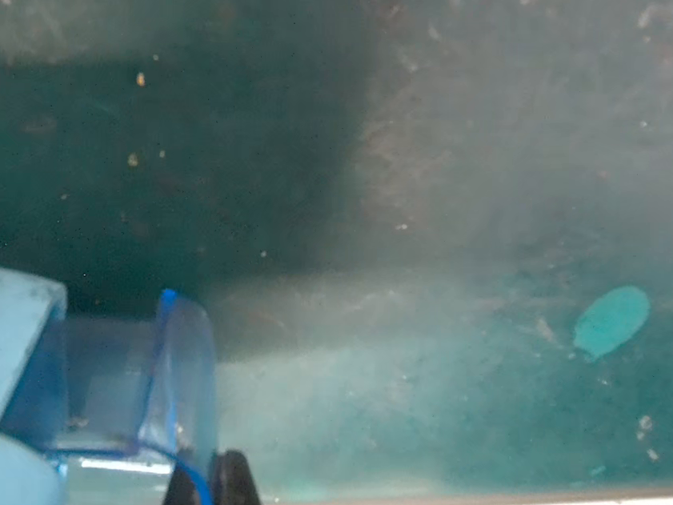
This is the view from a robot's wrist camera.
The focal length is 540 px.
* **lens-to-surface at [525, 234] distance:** 0.11m
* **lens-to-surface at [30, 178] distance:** 0.08m
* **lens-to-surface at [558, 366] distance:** 0.14m
